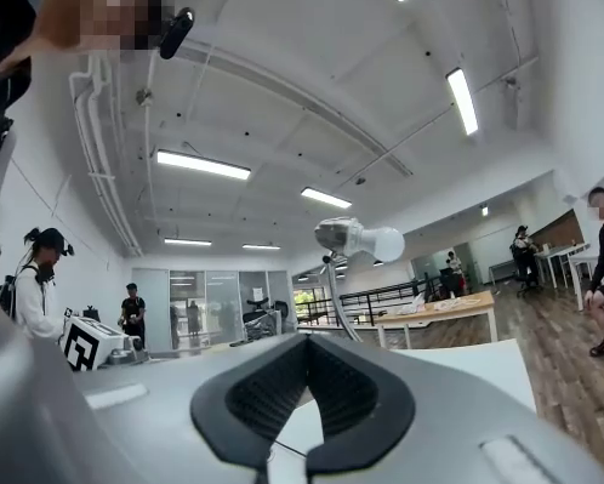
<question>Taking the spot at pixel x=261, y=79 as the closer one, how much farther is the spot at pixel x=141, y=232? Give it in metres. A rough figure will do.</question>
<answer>2.9 m</answer>
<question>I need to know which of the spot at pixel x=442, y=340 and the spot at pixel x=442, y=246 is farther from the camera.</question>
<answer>the spot at pixel x=442, y=246</answer>
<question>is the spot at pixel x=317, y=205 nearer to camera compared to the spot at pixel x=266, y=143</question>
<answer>no</answer>
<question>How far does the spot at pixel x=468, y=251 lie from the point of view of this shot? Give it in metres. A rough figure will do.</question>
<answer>4.8 m</answer>
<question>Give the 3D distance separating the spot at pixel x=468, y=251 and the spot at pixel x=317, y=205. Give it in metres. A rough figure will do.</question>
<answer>5.4 m</answer>
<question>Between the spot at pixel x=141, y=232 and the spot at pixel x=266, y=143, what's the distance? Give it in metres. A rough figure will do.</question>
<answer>4.8 m</answer>
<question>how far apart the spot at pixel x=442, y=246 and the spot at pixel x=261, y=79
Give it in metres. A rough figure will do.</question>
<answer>6.4 m</answer>
